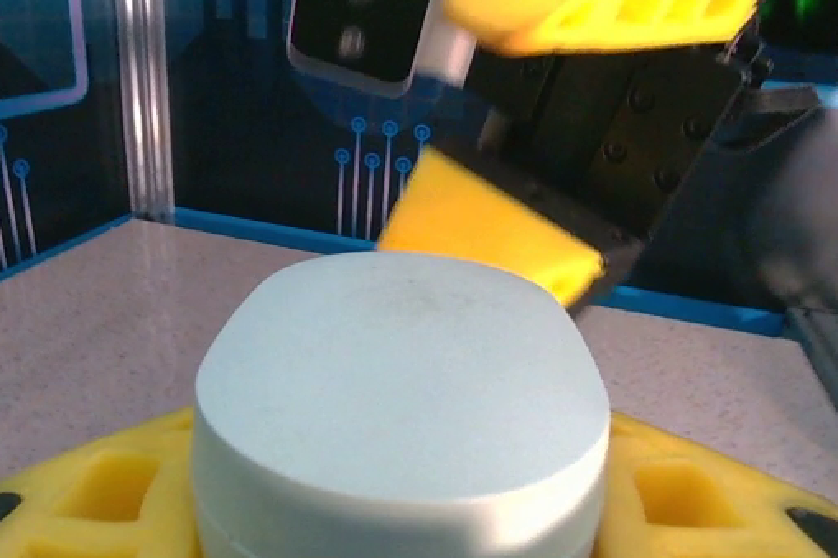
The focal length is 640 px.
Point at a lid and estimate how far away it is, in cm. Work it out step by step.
Position in the image: (402, 407)
Endpoints: (197, 419), (608, 427)
Apparent size = √((608 − 197)² + (427 − 419)²) = 411 px
Physical size ≈ 3.5 cm
Depth = focal length × physical size ÷ apparent size = 640 × 3.5 ÷ 411 = 5.5 cm
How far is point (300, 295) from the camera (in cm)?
6.9
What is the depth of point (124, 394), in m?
0.446
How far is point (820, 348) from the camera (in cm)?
55.0
